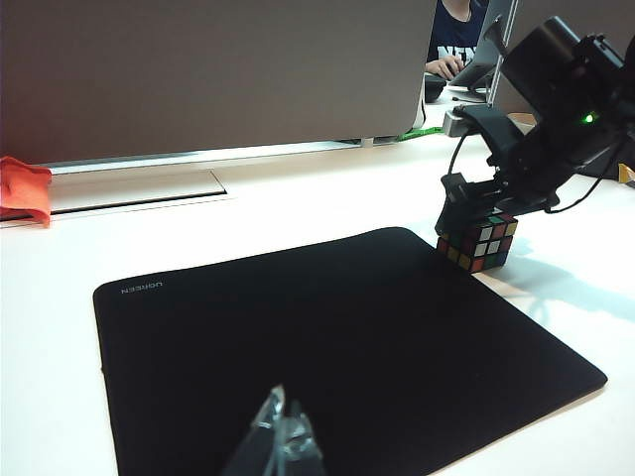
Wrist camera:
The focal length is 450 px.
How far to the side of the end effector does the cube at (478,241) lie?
Roughly 16.7cm to the right for the cube at (478,241).

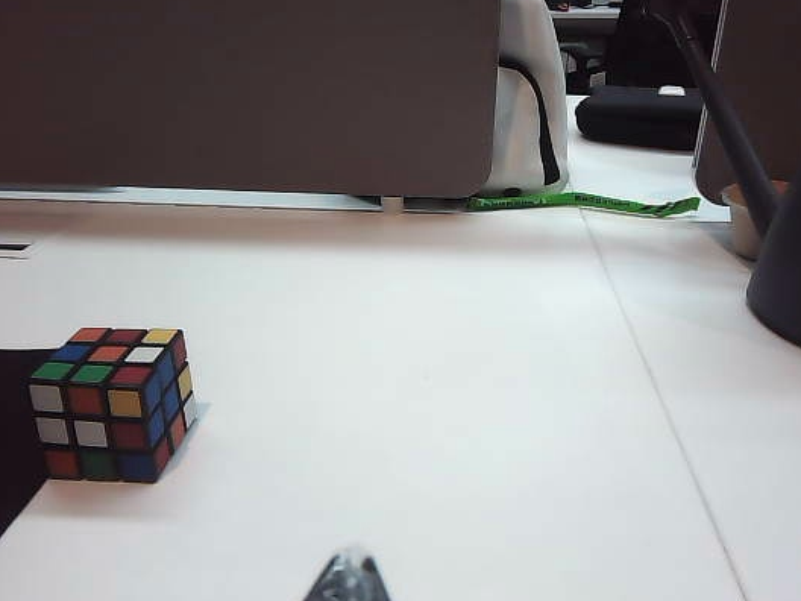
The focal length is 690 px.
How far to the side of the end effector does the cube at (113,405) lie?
Roughly 14.2cm to the left for the cube at (113,405).

